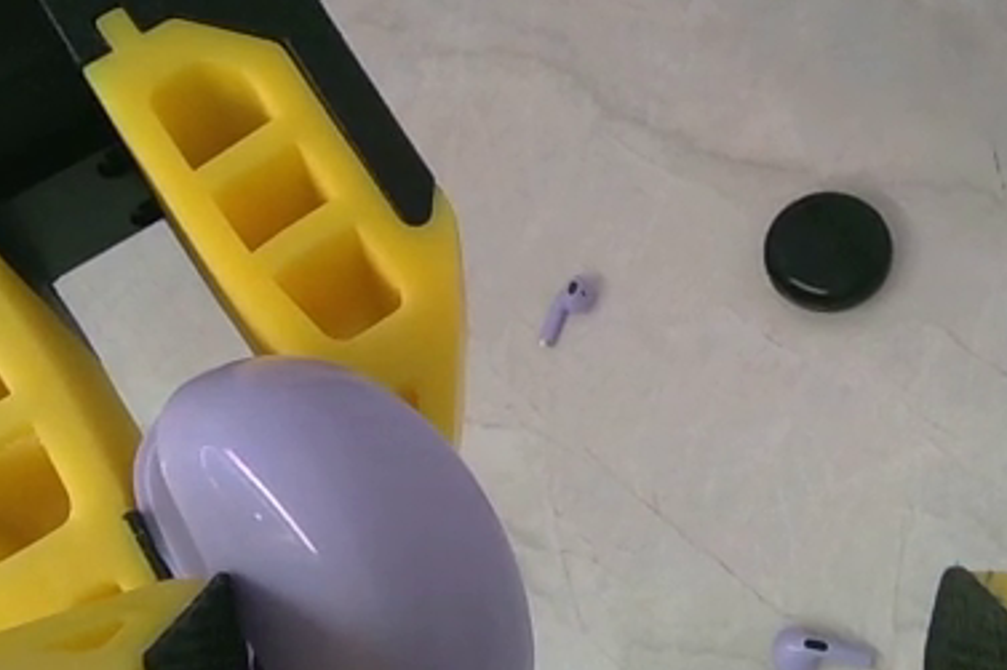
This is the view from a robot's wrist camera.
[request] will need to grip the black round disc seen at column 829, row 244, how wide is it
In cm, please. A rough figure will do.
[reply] 5 cm
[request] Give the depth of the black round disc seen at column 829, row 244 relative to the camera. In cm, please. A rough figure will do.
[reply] 41 cm
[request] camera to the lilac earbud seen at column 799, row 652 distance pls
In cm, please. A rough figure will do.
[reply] 35 cm
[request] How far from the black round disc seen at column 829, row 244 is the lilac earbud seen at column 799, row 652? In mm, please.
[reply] 150 mm
